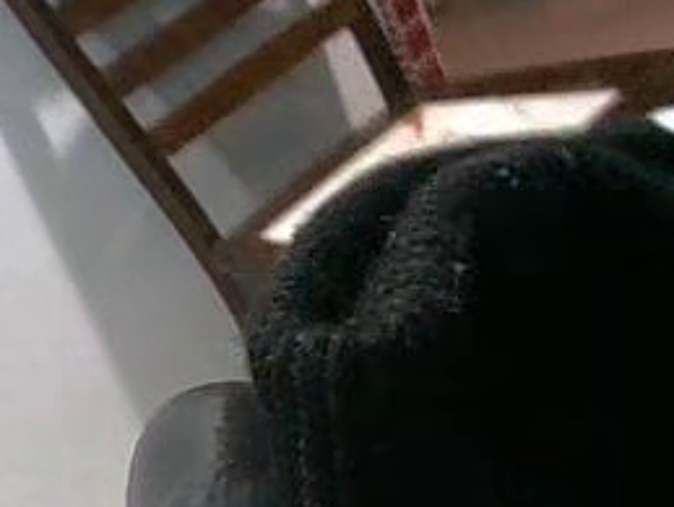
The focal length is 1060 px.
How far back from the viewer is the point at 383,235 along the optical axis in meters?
0.078

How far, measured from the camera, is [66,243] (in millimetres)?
1114

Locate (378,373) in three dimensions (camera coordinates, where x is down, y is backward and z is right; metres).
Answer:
(0.008, -0.066, 0.003)

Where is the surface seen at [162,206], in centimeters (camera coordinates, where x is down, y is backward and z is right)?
(-4.7, -108.7, -18.0)

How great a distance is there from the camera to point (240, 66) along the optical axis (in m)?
1.155

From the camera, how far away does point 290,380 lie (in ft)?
0.218

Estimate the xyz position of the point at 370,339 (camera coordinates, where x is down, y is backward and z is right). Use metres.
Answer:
(0.005, -0.067, 0.002)

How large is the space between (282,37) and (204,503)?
115.1 centimetres

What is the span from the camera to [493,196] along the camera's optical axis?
0.260 ft

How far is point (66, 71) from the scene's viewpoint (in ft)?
3.470

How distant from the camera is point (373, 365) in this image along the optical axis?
66 millimetres

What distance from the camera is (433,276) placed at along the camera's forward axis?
0.235 ft

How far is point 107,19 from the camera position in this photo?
1.112 metres

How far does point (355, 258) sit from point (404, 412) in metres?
0.015
